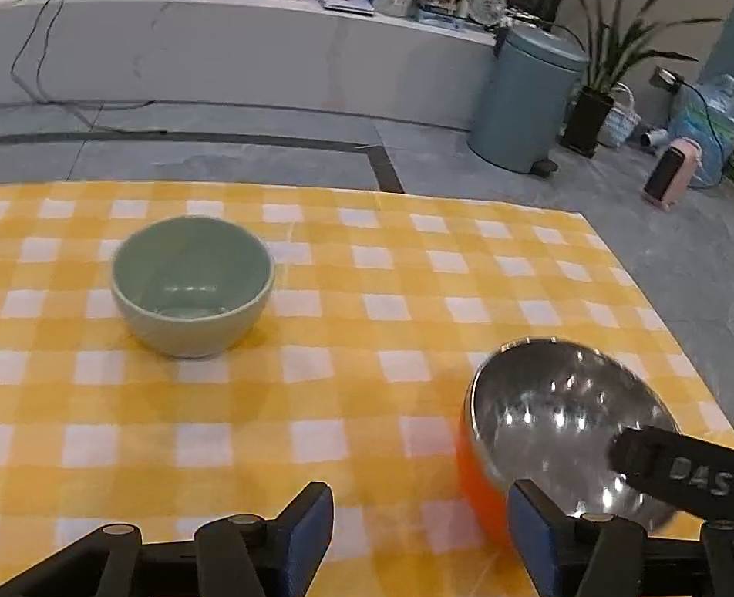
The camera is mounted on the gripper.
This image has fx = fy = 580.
Is the spot at [658, 407] nearer to the camera than the spot at [109, 176], or the other way round? Use a full sentence.
=> Comparing the spot at [109, 176] and the spot at [658, 407], the smaller distance from the camera belongs to the spot at [658, 407].
distance from the pale green bowl located at [191, 285] to the spot at [31, 229]? Use a full sentence.
=> The direct distance between the pale green bowl located at [191, 285] and the spot at [31, 229] works out to 16.2 centimetres.
For this image, determine the depth of the spot at [67, 319]. Tell me briefly.
=> The spot at [67, 319] sits 33.8 centimetres from the camera.
